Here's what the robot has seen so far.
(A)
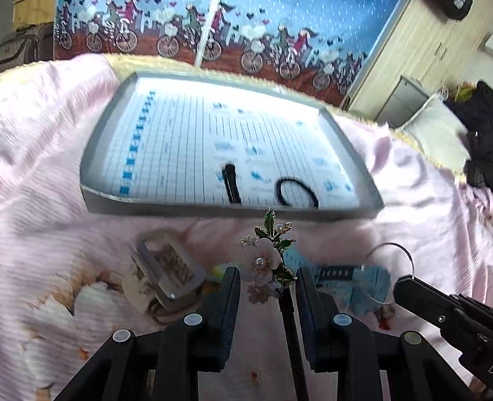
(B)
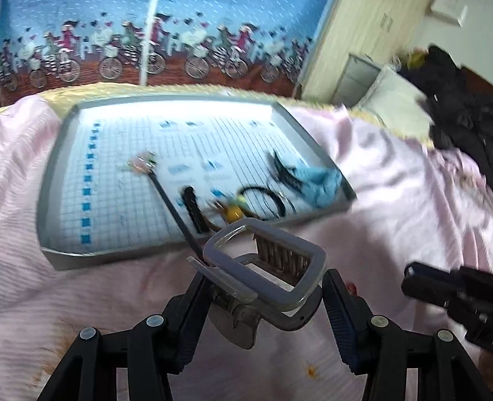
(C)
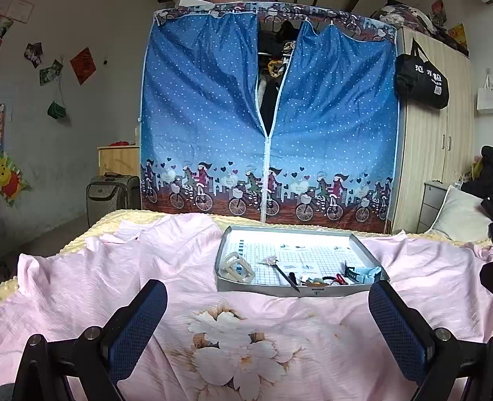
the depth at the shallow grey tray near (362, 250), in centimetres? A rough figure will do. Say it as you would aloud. fifty-five centimetres
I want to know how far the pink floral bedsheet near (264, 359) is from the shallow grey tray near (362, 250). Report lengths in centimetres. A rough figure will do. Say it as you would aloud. forty-three centimetres
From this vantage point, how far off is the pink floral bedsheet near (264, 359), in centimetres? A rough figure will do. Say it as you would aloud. twenty-two centimetres
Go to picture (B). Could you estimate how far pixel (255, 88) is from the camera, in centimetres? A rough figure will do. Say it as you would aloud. one hundred six centimetres
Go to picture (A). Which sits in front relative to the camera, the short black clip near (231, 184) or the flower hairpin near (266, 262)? the flower hairpin
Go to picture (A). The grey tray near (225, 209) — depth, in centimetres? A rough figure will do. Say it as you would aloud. twenty-one centimetres
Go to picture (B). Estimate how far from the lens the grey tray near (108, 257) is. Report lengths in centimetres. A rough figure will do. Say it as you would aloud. sixteen centimetres
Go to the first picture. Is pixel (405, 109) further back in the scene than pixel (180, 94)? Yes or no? yes
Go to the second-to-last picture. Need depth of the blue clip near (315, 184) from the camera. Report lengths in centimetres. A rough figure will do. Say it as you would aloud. twenty-nine centimetres
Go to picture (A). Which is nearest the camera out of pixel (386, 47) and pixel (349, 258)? pixel (349, 258)
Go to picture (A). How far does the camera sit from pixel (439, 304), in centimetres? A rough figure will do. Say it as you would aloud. ten centimetres
